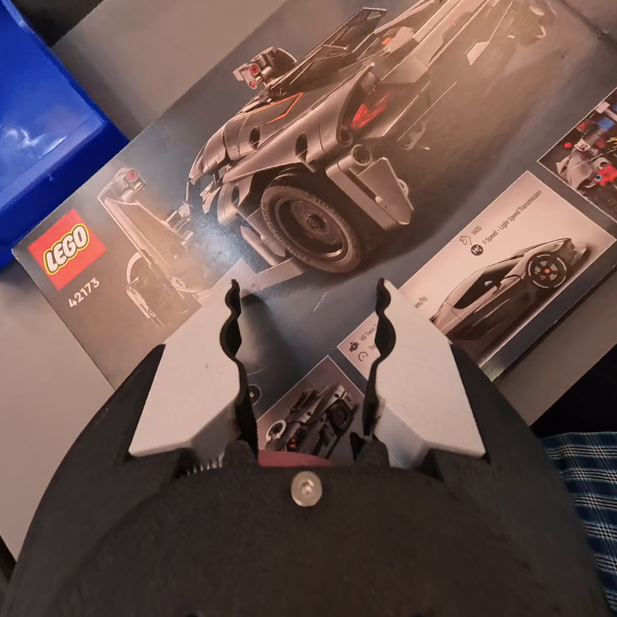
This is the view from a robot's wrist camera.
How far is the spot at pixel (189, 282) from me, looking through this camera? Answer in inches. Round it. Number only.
7

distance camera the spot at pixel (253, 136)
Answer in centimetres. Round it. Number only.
17

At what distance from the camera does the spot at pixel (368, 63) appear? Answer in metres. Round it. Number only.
0.17

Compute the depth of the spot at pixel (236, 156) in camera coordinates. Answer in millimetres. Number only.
176

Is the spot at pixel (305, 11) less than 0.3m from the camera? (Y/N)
Y

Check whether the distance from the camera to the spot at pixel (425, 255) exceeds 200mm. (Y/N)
N

